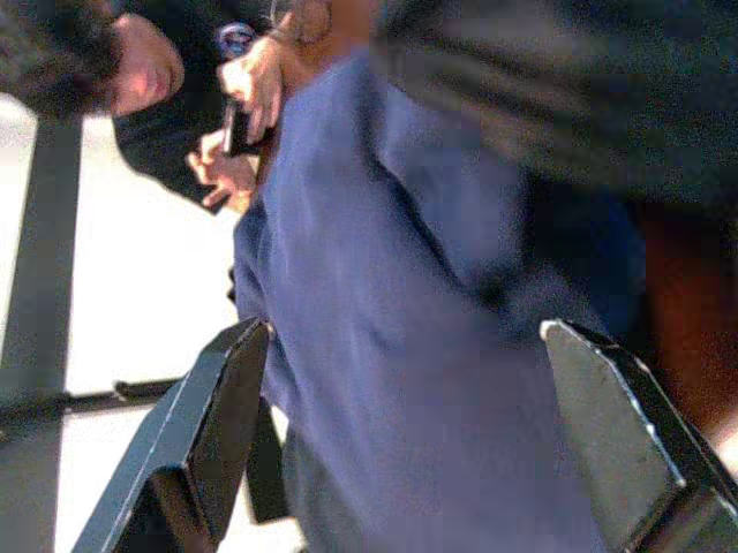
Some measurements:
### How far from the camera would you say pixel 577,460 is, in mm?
Around 94 mm

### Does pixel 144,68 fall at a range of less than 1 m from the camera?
Yes

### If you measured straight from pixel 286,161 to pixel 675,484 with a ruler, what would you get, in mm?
Around 245 mm

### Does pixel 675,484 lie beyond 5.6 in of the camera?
No

